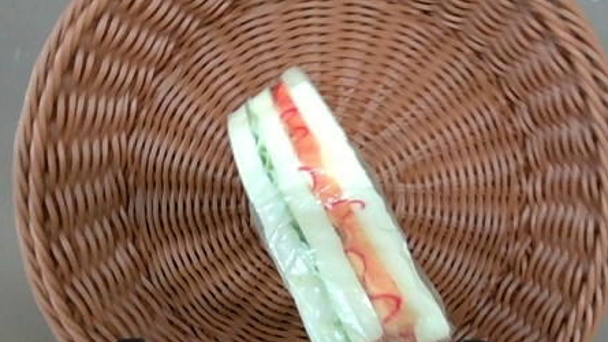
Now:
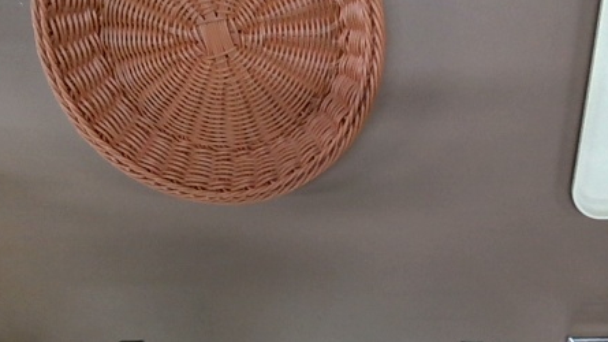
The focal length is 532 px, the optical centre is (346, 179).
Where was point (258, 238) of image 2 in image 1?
out of view
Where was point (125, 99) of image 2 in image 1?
[133, 249]
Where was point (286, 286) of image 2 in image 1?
out of view
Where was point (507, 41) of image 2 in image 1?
out of view
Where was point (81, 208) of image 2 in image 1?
out of view
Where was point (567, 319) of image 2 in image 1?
out of view
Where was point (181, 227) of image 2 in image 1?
out of view
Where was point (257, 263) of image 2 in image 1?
out of view
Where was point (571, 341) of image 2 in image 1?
out of view
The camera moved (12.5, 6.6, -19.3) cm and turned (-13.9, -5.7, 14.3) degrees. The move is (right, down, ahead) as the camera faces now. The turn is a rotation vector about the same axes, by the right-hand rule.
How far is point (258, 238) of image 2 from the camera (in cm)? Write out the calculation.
Same point in image 1: out of view, so can't triangulate
Depth by eye ≈ 56.5 cm
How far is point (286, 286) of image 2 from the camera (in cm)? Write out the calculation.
Same point in image 1: out of view, so can't triangulate
Depth by eye ≈ 58.6 cm
